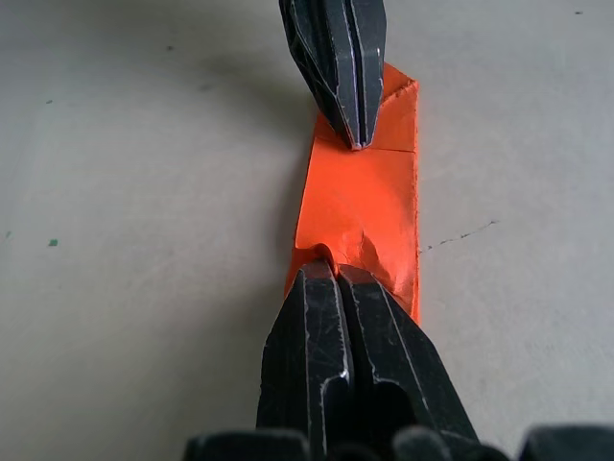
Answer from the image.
In this photo, of the paper near x=360, y=206 and pixel x=183, y=83, the more distant one is pixel x=183, y=83.
The range from the camera to pixel x=435, y=84 is 6.2 inches.
The estimated depth of pixel x=298, y=260 from the camera is 4.3 inches.
From the lens, pixel x=5, y=177 is about 5.2 inches away.
